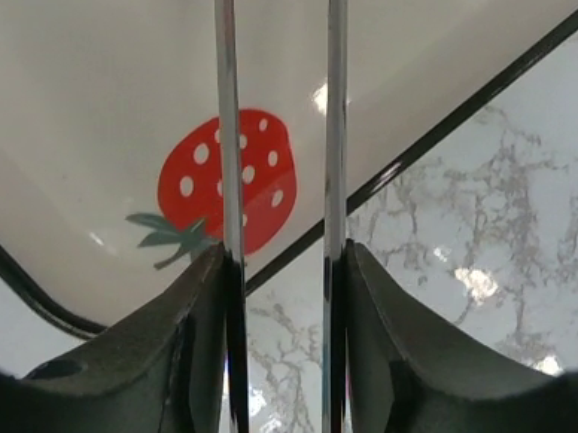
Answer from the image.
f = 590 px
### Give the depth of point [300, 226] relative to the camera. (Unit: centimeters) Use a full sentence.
From the lens, point [300, 226] is about 19.6cm away.

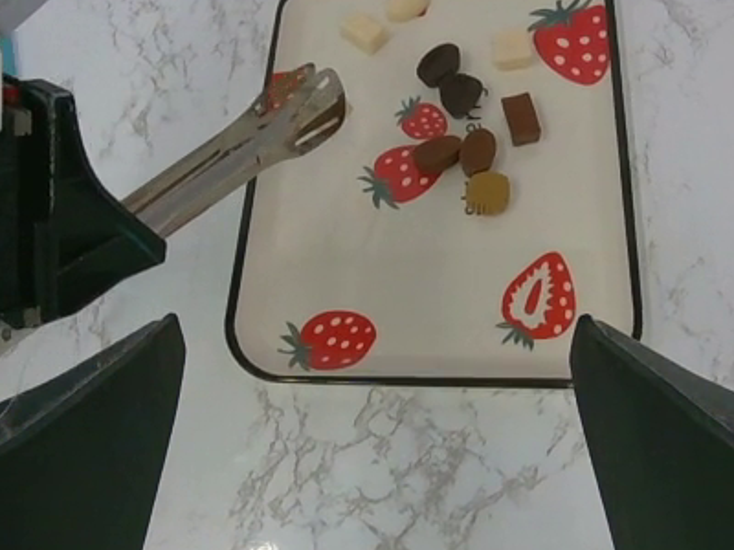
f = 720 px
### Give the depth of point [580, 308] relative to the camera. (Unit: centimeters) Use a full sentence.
From the lens, point [580, 308] is about 45.0cm away.

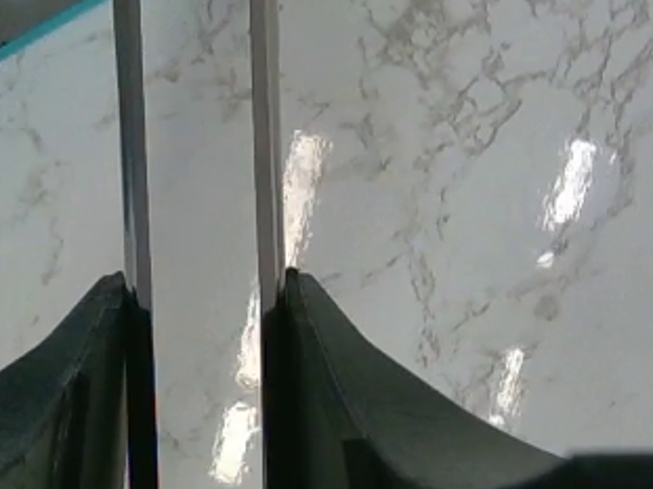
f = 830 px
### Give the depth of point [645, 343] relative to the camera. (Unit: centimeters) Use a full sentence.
From the lens, point [645, 343] is about 43.6cm away.

